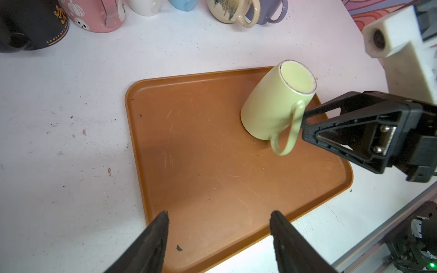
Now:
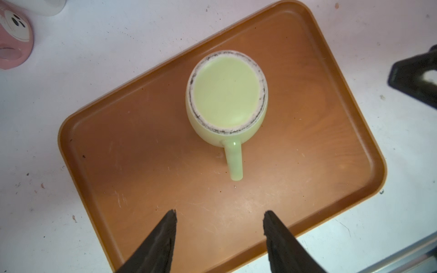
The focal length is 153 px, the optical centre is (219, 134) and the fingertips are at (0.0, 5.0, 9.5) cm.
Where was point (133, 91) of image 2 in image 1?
[196, 81]
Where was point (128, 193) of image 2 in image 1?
[175, 156]
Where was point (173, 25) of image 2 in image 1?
[229, 54]
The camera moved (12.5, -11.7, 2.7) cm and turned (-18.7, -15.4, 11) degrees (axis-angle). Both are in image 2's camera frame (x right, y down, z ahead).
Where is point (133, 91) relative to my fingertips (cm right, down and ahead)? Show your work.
In image 1: (196, 81)
Lens distortion: small
Corrected for the turn = (196, 81) rotated by (18.7, 15.4, -11) degrees = (220, 19)
Disparity in x = 220 - 133 = 87 px
Pixels from centre = 220 - 219 = 1 px
Depth = (focal length * move right - pixels from centre * move ahead) / disparity = (153 * 12.5 - 1 * 2.7) / 87 = (1912.5 - 2.7) / 87 = 1909.8 / 87 = 22.0 cm
Right of the camera: about -12.4 cm
Down from the camera: about -5.8 cm
Offset = (right, down, depth) - fingertips = (-12.4, -5.8, 22.0) - (0.0, 5.0, 9.5) = (-12.4, -10.8, 12.5) cm
Would closing now pinch that exact spot? no
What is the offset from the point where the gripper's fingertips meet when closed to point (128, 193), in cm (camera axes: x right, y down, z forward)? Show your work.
In image 1: (175, 156)
Lens distortion: small
Corrected for the turn = (175, 156) rotated by (18.7, 15.4, -11) degrees = (217, 110)
Disparity in x = 217 - 128 = 89 px
Pixels from centre = 217 - 219 = -2 px
Depth = (focal length * move right - pixels from centre * move ahead) / disparity = (153 * 12.5 - (-2) * 2.7) / 89 = (1912.5 - (-5.4)) / 89 = 1917.9 / 89 = 21.5 cm
Right of the camera: about -12.8 cm
Down from the camera: about 7.9 cm
Offset = (right, down, depth) - fingertips = (-12.8, 7.9, 21.5) - (0.0, 5.0, 9.5) = (-12.8, 2.9, 12.0) cm
Would closing now pinch that exact spot? no
